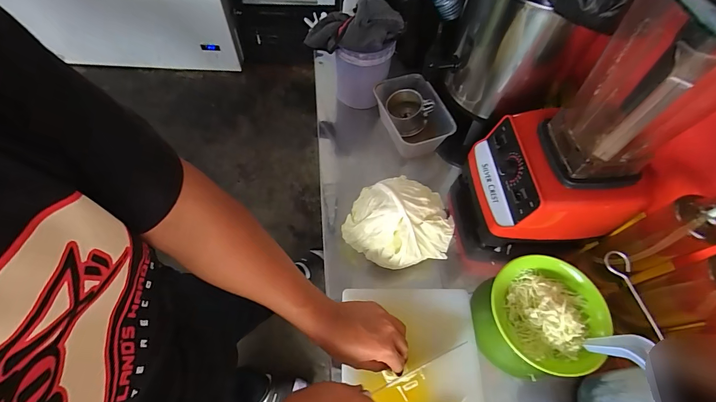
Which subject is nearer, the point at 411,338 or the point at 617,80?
the point at 617,80

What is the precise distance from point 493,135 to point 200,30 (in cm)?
156.3

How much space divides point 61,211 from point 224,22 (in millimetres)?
1671

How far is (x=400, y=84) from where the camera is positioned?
0.709 meters

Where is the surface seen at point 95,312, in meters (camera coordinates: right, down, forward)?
(-0.192, 0.082, 0.250)

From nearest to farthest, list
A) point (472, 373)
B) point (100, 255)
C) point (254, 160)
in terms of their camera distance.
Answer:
point (100, 255)
point (472, 373)
point (254, 160)

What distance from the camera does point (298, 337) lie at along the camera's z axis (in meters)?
1.232

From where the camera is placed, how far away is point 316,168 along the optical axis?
1.674m

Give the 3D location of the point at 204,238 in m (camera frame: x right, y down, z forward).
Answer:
(-0.152, 0.037, 0.338)

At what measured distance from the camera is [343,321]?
0.445 metres

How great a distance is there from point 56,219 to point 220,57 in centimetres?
177.7

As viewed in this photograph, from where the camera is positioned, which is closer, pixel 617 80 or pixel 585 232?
pixel 617 80

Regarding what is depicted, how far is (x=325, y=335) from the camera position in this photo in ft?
1.423

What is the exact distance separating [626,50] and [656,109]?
9.4cm

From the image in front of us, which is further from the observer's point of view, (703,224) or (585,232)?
(585,232)

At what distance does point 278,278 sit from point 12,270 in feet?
0.761

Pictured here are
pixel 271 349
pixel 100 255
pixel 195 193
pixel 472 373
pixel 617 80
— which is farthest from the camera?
pixel 271 349

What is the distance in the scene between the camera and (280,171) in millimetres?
1582

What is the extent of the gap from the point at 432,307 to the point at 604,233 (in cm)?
29.7

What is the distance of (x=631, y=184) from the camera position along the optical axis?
495mm

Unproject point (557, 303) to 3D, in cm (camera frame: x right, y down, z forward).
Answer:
(30.5, 15.6, 52.2)

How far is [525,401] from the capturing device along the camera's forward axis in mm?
543

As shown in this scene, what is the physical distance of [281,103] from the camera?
1.746 metres
